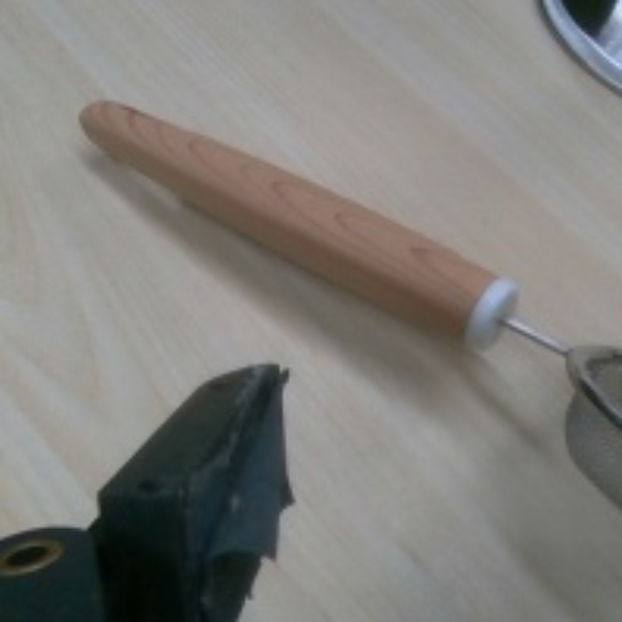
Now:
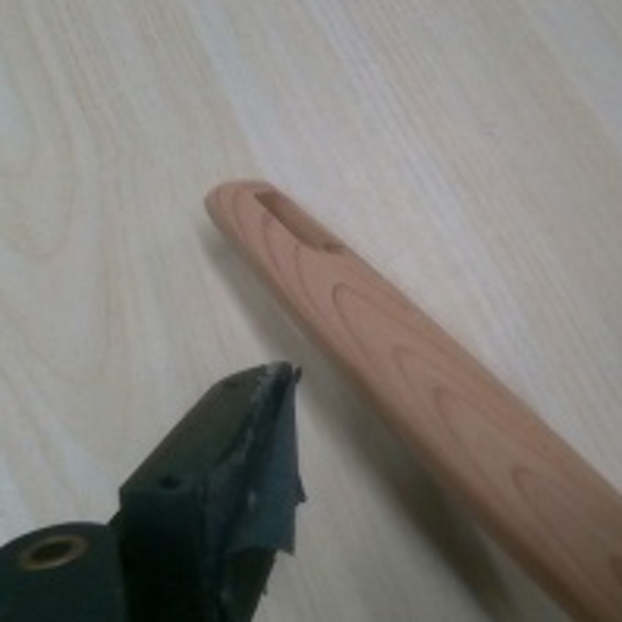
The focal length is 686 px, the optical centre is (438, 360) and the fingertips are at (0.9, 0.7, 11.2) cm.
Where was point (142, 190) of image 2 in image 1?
[25, 131]
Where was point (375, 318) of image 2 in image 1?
[224, 154]
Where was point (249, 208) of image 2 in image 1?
[116, 111]
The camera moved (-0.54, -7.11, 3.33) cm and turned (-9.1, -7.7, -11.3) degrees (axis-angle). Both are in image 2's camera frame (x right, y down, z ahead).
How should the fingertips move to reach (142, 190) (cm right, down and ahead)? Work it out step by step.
In image 1: (25, 131)
Lens distortion: small
Without the rotation = (25, 131) rotated by (9.1, 7.7, 11.3) degrees = (178, -48)
Parallax in y = -48 - 190 = -238 px
Pixels from centre = -48 - 360 = -408 px
Depth = (focal length * move down - pixels from centre * move ahead) / parallax = (686 * (-7.11) - (-408) * 3.33) / (-238) = (-4877.46 - (-1358.64)) / (-238) = -3518.82 / (-238) = 14.8 cm
Right of the camera = (x - centre x) * depth / focal length = (142 - 438) * 14.8 / 686 = -6.4 cm
Down from the camera = (y - centre y) * depth / focal length = (190 - 360) * 14.8 / 686 = -3.7 cm
From the fingertips = (right, down, depth) - fingertips = (-6.4, -3.7, 14.8) - (0.9, 0.7, 11.2) = (-7.3, -4.4, 3.6) cm
Would closing now pinch that exact spot? no
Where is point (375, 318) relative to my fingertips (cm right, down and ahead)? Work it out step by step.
In image 1: (224, 154)
Lens distortion: small
Without the rotation = (224, 154) rotated by (9.1, 7.7, 11.3) degrees = (367, 5)
Parallax in y = 5 - 318 = -313 px
Pixels from centre = 5 - 360 = -355 px
Depth = (focal length * move down - pixels from centre * move ahead) / parallax = (686 * (-7.11) - (-355) * 3.33) / (-313) = (-4877.46 - (-1182.15)) / (-313) = -3695.31 / (-313) = 11.8 cm
Right of the camera = (x - centre x) * depth / focal length = (375 - 438) * 11.8 / 686 = -1.1 cm
Down from the camera = (y - centre y) * depth / focal length = (318 - 360) * 11.8 / 686 = -0.7 cm
From the fingertips = (right, down, depth) - fingertips = (-1.1, -0.7, 11.8) - (0.9, 0.7, 11.2) = (-2.0, -1.4, 0.6) cm
Would closing now pinch that exact spot? maybe
